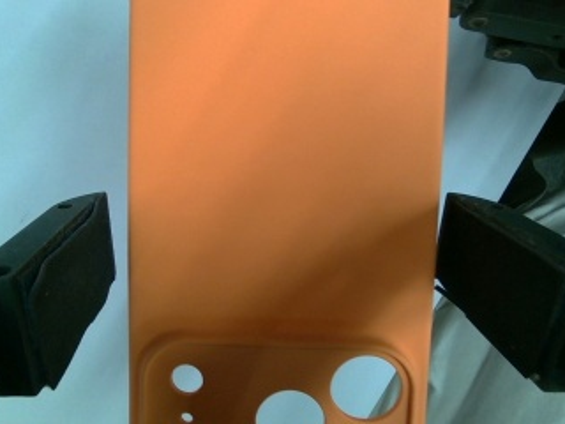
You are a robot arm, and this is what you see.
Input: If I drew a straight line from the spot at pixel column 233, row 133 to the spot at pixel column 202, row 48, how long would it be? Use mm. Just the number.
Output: 19
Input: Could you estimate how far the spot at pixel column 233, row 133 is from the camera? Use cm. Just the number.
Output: 8.1
